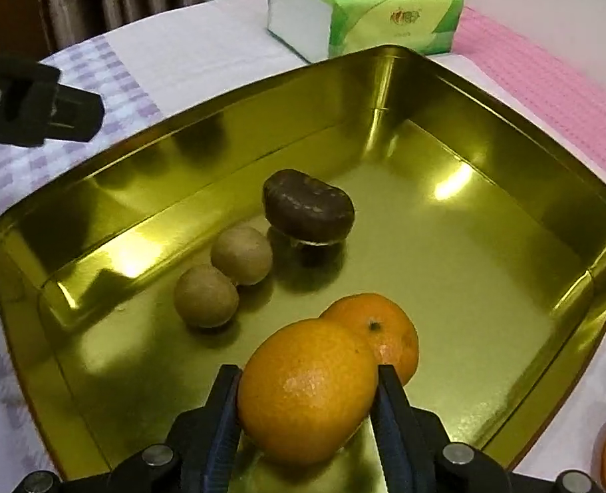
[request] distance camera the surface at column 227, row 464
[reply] ~8.6cm
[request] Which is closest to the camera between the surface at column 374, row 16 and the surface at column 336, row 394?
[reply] the surface at column 336, row 394
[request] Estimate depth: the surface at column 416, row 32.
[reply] ~28.8cm
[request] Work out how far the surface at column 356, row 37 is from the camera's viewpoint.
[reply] ~26.4cm
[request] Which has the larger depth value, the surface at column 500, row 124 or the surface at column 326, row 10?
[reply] the surface at column 326, row 10
